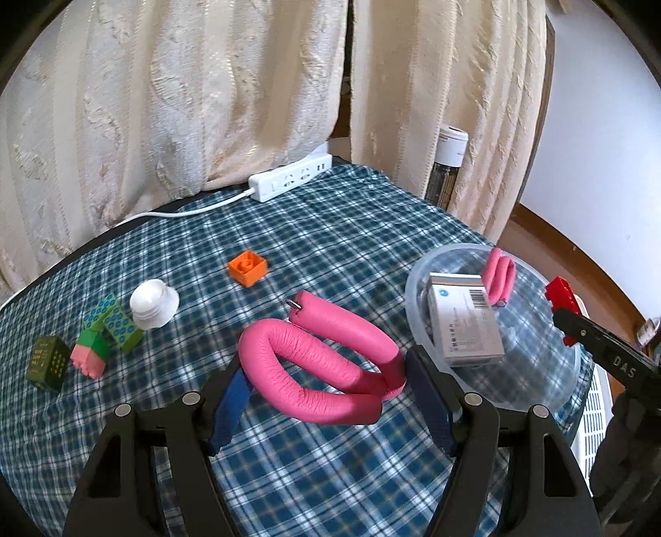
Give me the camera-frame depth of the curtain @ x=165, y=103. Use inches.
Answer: ~9.2 in.
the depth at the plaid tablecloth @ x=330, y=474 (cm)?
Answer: ~14.4 cm.
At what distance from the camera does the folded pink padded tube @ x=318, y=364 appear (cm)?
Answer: ~10.2 cm.
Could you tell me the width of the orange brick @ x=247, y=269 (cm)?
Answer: ~4.0 cm.
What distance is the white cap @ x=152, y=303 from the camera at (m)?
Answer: ~0.221 m.
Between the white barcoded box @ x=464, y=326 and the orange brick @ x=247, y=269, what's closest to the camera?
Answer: The white barcoded box.
